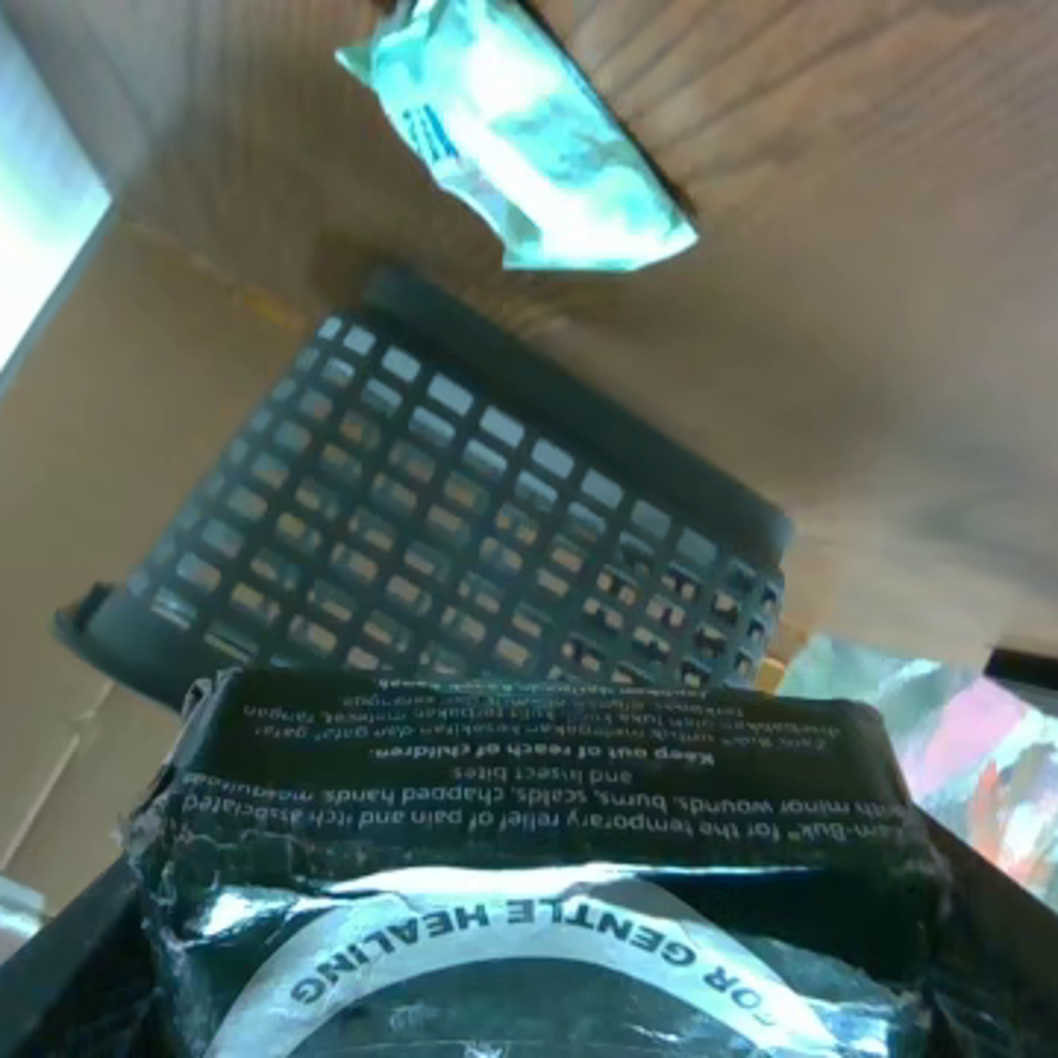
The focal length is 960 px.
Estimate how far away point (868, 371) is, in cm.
37.1
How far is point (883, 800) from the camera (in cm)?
7.2
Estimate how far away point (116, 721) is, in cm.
86.1
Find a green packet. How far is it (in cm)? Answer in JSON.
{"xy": [506, 121], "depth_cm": 28.0}
